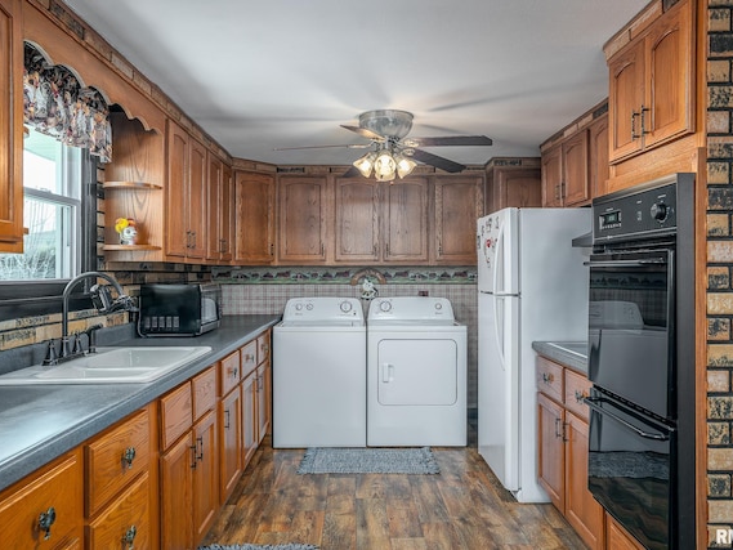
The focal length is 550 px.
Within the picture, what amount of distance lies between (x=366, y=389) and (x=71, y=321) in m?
2.15

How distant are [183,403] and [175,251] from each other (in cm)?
112

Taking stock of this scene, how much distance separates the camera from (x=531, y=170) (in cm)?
428

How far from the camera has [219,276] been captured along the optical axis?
15.6 feet

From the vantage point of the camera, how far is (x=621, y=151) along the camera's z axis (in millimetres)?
2171

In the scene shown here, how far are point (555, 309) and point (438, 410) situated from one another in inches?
52.8

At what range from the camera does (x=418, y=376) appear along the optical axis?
398 cm

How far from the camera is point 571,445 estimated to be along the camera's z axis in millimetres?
2542

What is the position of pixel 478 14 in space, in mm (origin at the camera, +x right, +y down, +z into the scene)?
(406, -943, 1980)

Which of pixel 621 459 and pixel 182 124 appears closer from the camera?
pixel 621 459

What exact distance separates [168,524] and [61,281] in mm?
1174

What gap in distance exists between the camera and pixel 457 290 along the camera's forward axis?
4790 millimetres

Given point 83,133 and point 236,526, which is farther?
point 236,526

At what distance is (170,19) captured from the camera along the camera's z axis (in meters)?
2.01

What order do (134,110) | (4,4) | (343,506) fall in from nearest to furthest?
1. (4,4)
2. (134,110)
3. (343,506)

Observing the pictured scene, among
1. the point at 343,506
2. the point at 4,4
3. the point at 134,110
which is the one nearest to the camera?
the point at 4,4

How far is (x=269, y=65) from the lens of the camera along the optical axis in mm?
2423

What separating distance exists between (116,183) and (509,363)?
2262 mm

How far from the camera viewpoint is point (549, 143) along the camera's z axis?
3791 millimetres

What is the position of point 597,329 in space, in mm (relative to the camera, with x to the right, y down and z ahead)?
(925, 217, 2193)

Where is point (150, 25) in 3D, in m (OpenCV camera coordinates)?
(-0.81, -0.94, 2.05)

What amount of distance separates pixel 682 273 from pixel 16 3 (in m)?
2.10

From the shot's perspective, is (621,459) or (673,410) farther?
(621,459)
